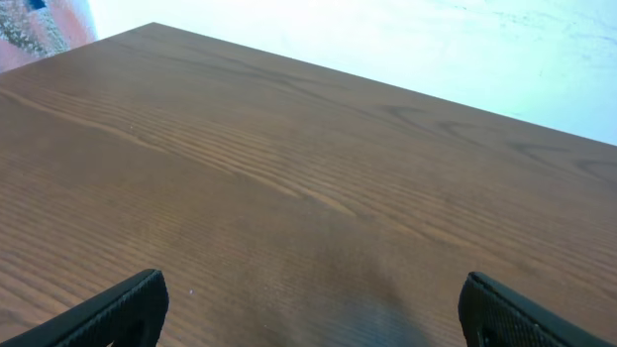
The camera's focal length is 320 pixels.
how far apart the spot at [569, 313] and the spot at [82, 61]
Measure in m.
0.688
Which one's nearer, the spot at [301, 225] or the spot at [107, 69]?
spot at [301, 225]
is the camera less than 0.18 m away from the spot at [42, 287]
No.
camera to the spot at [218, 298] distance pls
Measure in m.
0.243
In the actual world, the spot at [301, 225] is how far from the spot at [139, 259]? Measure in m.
0.141
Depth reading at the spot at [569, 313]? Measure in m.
0.274
